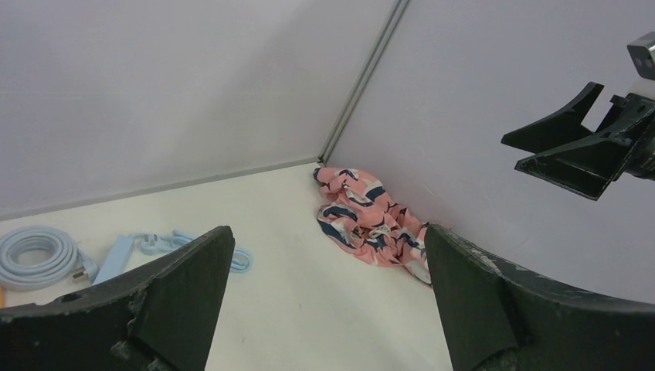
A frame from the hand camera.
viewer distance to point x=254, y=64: 0.727 metres.
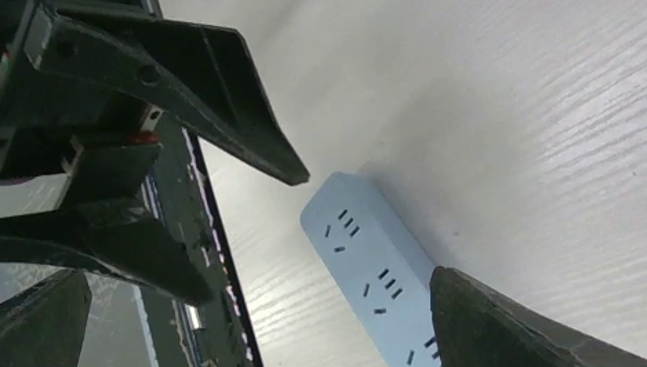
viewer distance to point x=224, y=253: 0.442 metres.
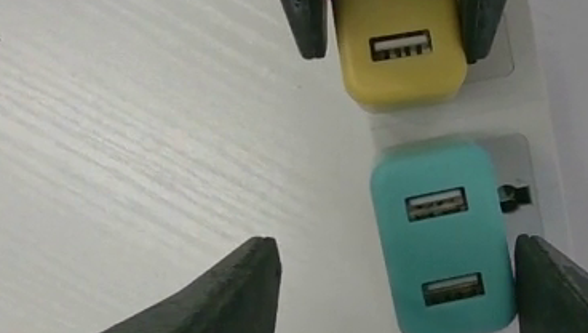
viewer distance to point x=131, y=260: 0.227 metres.
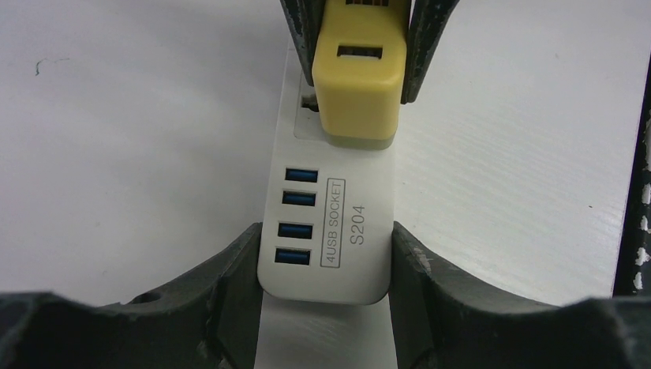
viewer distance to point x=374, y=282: 0.119 metres.
